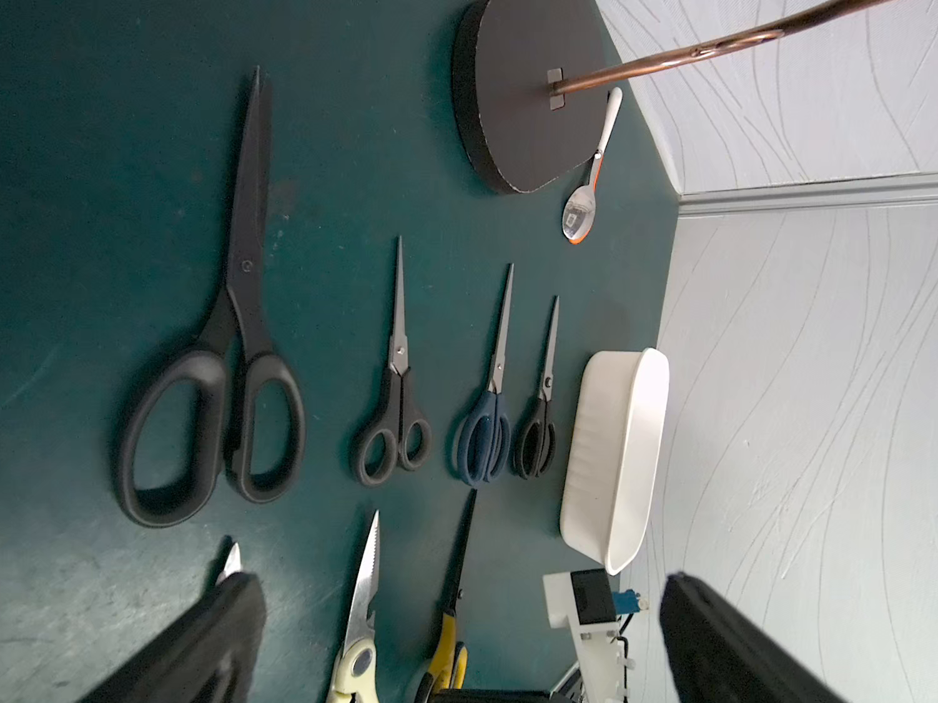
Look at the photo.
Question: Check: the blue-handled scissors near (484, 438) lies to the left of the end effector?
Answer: no

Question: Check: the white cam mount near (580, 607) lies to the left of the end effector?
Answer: no

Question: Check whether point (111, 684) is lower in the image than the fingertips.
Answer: yes

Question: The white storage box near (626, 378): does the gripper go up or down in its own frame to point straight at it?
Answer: down

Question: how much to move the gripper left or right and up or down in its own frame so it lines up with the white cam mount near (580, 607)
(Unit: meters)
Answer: right by 0.08, then down by 0.19

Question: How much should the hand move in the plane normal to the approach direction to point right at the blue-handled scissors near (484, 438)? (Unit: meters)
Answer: right by 0.02, then down by 0.11

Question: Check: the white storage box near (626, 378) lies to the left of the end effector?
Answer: no

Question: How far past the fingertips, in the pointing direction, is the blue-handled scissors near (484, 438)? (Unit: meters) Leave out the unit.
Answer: 0.21

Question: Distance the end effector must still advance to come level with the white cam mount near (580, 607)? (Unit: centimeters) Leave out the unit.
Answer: 13

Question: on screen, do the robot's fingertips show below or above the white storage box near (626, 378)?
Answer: below

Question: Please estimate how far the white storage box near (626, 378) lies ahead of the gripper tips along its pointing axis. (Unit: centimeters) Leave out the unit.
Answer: 33

